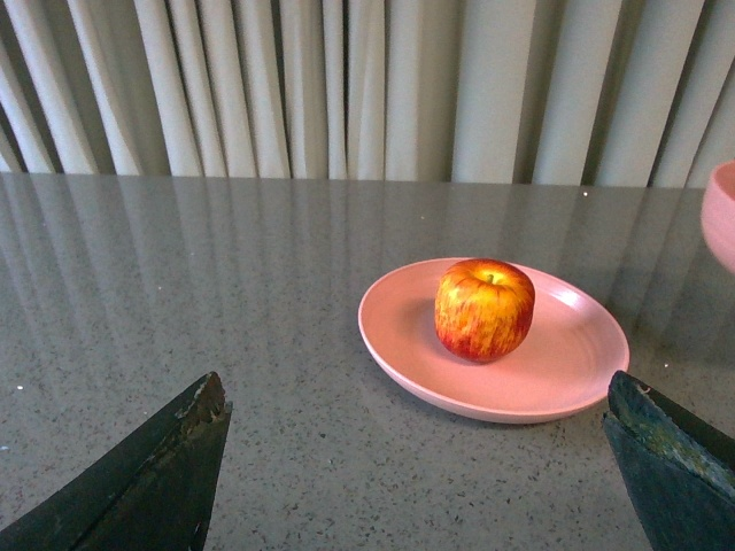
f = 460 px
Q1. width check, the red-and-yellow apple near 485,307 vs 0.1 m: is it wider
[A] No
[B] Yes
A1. A

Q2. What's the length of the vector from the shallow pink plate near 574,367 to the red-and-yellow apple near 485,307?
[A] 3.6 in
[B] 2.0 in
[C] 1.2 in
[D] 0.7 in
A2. A

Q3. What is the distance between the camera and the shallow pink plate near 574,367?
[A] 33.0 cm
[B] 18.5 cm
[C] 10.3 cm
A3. A

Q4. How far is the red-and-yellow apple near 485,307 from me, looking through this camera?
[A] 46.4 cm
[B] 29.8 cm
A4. B

